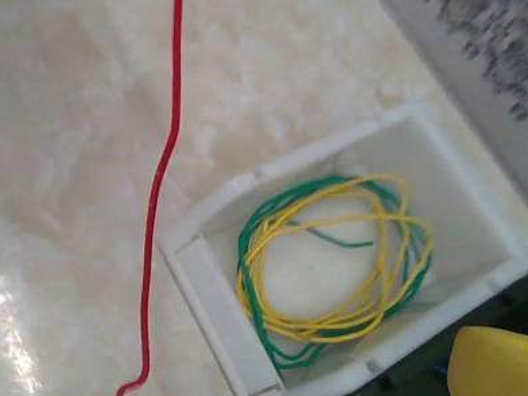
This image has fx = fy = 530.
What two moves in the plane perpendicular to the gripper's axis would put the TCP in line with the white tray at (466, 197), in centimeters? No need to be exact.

Right: 17cm and down: 9cm.

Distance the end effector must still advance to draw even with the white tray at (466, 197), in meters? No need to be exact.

About 0.21m.

